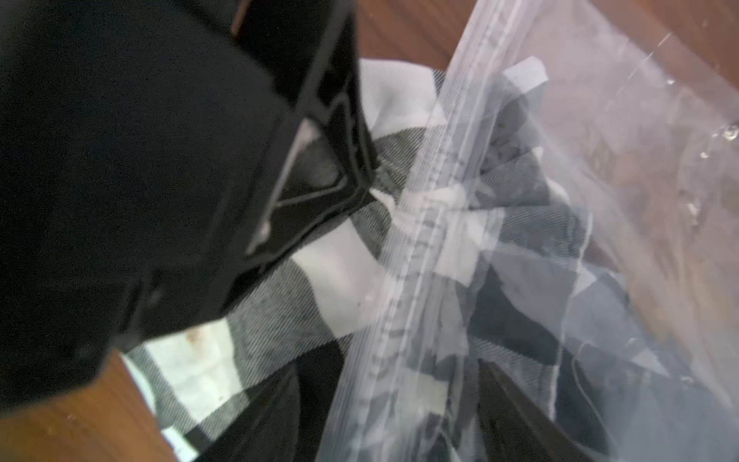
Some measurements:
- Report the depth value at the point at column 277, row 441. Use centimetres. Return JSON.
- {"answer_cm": 8.9}
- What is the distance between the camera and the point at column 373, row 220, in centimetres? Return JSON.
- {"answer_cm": 13.4}
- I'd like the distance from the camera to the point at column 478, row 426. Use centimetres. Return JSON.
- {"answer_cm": 12.8}
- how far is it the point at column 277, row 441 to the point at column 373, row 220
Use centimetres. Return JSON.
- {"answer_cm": 9.2}
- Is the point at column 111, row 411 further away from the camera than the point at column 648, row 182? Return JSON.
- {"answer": false}
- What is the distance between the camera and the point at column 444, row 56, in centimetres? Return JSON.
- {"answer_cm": 17.2}
